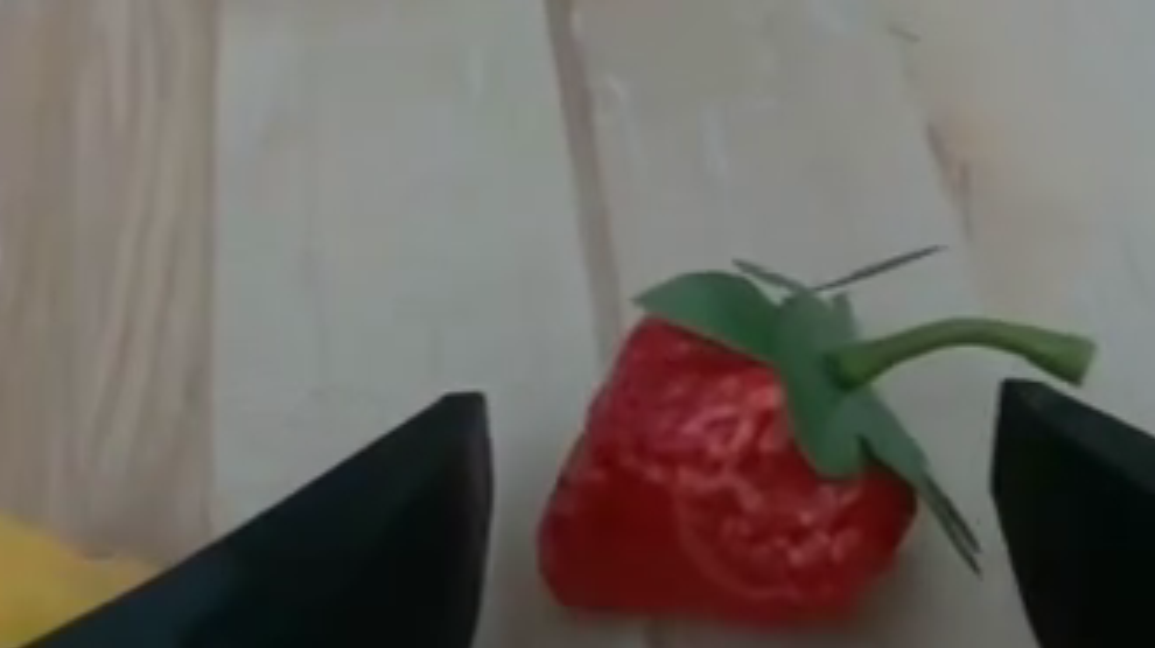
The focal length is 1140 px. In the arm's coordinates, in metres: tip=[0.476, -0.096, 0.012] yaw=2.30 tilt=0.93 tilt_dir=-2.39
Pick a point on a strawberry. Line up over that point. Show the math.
Strawberry: at (733, 478)
Going straight down, the gripper lands at: (735, 436)
Error right in the image ~ -0.002 m
Error up in the image ~ -0.008 m
Image right, in the arm's axes = (cos(yaw), sin(yaw)) = (cos(2.30), sin(2.30)) = (-0.666, 0.746)
Image up, in the arm's axes = (-sin(yaw), cos(yaw)) = (-0.746, -0.666)
Move = error right * image right + error up * image up = -0.002 * (-0.666, 0.746) + (-0.008) * (-0.746, -0.666) = (0.007, 0.004) m
Target = tip + move = (0.476, -0.096) + (0.007, 0.004) = (0.483, -0.092) m
Length of the move = sqrt(0.007**2 + 0.004**2) = 0.008 m
Lined up already (within 0.02 m)? 0.008 < 0.02, so yes
